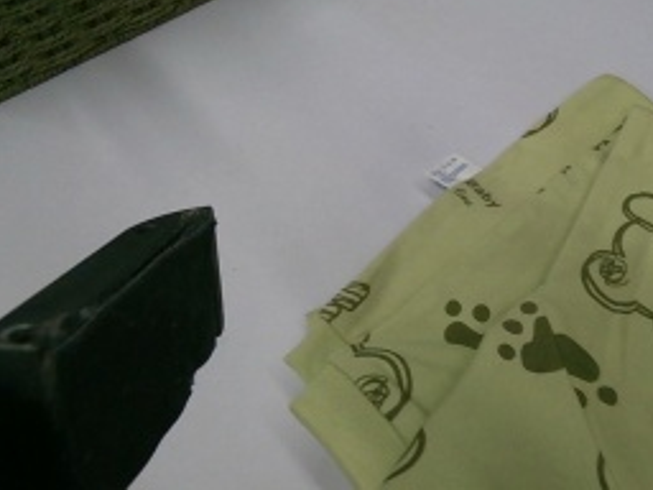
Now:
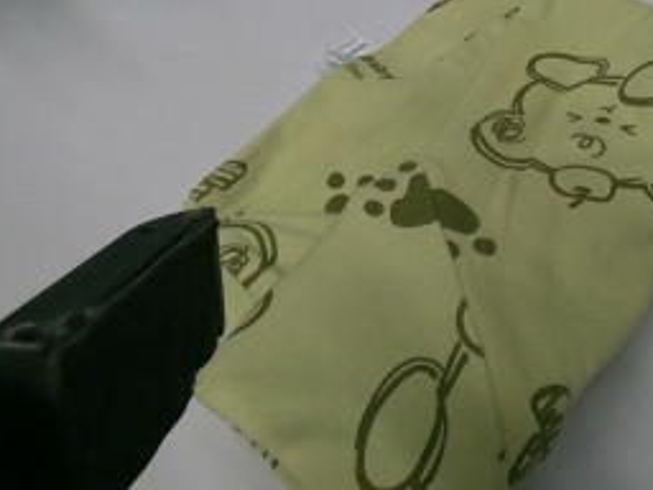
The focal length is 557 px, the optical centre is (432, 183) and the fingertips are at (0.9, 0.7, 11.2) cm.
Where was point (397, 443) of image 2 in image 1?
out of view
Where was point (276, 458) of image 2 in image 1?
out of view
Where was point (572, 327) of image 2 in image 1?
out of view
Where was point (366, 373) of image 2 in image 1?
out of view
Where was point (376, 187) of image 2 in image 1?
[504, 329]
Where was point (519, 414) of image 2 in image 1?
out of view
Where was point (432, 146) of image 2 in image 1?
[545, 284]
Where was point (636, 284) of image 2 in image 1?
out of view
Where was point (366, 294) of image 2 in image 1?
[511, 442]
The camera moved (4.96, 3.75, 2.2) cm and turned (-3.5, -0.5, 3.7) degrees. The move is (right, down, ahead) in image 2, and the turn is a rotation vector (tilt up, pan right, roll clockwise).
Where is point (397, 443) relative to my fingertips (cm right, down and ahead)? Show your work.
Same point in image 1: out of view, so can't triangulate
Estimated depth ≈ 12.3 cm
Right of the camera = (x - centre x) * depth / focal length = (397 - 432) * 12.3 / 557 = -0.8 cm
Down from the camera = (y - centre y) * depth / focal length = (443 - 183) * 12.3 / 557 = 5.7 cm
From the fingertips = (right, down, depth) - fingertips = (-0.8, 5.7, 12.3) - (0.9, 0.7, 11.2) = (-1.7, 5.0, 1.1) cm
Is that point where the fingertips would close? no
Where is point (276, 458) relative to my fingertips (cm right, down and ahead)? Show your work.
Same point in image 1: out of view, so can't triangulate
Estimated depth ≈ 13.1 cm
Right of the camera = (x - centre x) * depth / focal length = (276 - 432) * 13.1 / 557 = -3.7 cm
Down from the camera = (y - centre y) * depth / focal length = (458 - 183) * 13.1 / 557 = 6.5 cm
From the fingertips = (right, down, depth) - fingertips = (-3.7, 6.5, 13.1) - (0.9, 0.7, 11.2) = (-4.6, 5.8, 1.9) cm
Is that point where the fingertips would close? no
